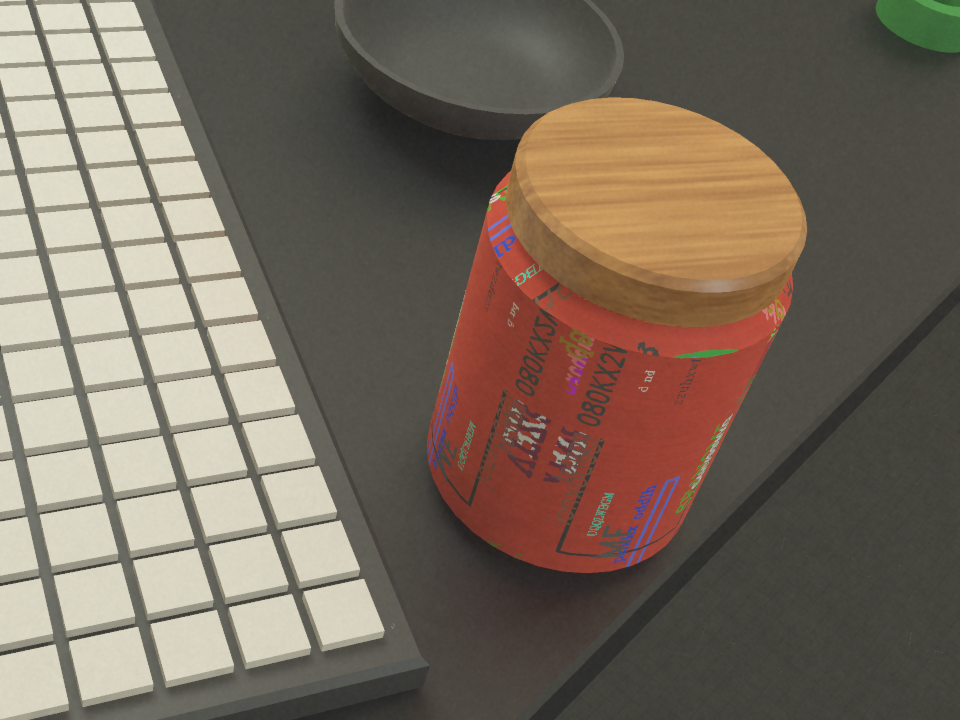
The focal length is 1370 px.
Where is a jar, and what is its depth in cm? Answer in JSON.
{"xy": [610, 330], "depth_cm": 31.7}
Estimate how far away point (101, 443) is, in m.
0.365
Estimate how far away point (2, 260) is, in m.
0.401
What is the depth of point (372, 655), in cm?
33.6
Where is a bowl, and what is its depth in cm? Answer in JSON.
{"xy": [480, 59], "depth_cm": 55.2}
